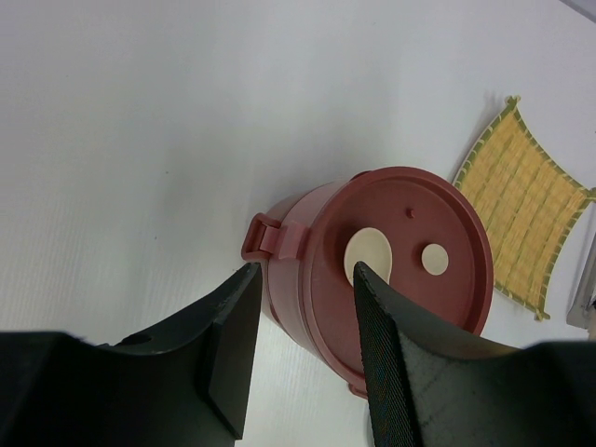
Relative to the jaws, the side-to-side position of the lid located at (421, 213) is 7.9 centimeters right.
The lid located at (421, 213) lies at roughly 24.7 centimeters from the camera.
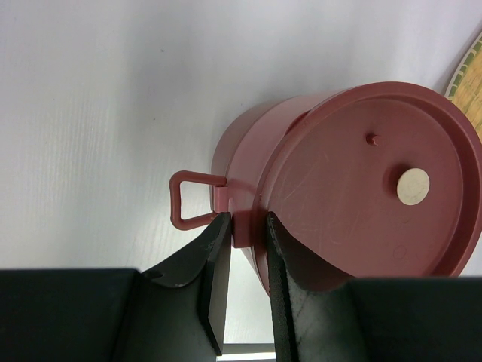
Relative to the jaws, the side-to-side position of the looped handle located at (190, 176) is 3.6 centimeters left.
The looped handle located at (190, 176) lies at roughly 18.7 centimeters from the camera.
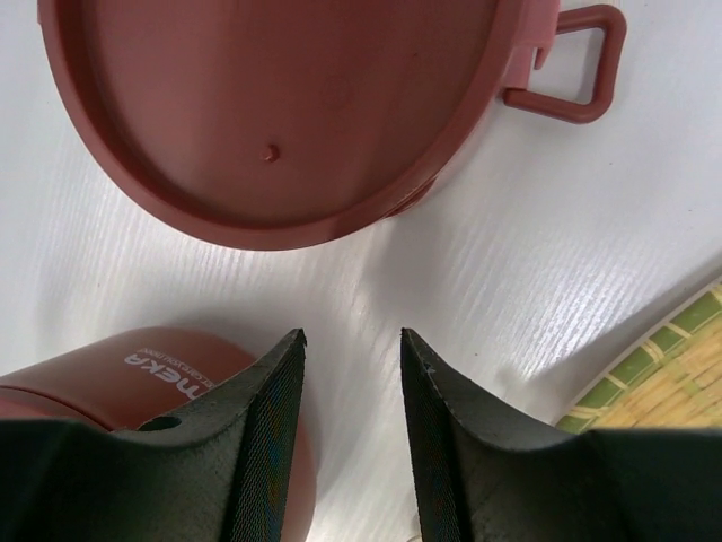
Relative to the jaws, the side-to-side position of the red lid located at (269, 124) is 2.4 centimeters left.
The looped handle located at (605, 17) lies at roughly 15.2 centimeters from the camera.
